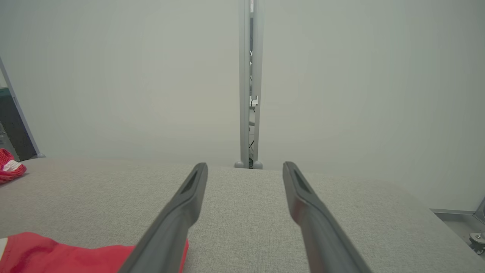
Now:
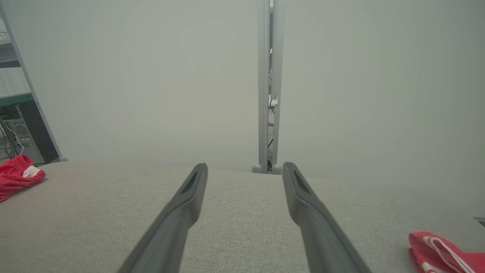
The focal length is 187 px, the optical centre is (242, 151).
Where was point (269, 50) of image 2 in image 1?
[250, 53]
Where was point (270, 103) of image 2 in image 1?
[251, 103]
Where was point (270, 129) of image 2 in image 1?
[251, 128]
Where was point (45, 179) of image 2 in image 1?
[26, 173]
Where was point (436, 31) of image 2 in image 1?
[398, 40]
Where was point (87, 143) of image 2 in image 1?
[66, 140]
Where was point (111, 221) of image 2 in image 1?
[95, 210]
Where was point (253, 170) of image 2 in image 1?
[235, 166]
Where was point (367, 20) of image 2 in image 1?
[338, 29]
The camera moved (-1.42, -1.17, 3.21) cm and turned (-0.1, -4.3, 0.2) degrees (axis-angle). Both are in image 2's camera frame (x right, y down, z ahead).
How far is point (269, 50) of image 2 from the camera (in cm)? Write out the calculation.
Match in image 1: (250, 53)
Lens distortion: small
Corrected for the turn = (250, 53) rotated by (0.1, 4.3, -0.2) degrees = (264, 52)
Parallax in x = 264 - 269 = -5 px, too small to triangulate
Depth by eye ≈ 57.4 cm
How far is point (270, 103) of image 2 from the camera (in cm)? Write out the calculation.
Match in image 1: (251, 103)
Lens distortion: small
Corrected for the turn = (251, 103) rotated by (0.1, 4.3, -0.2) degrees = (265, 102)
Parallax in x = 265 - 270 = -5 px, too small to triangulate
Depth by eye ≈ 63.2 cm
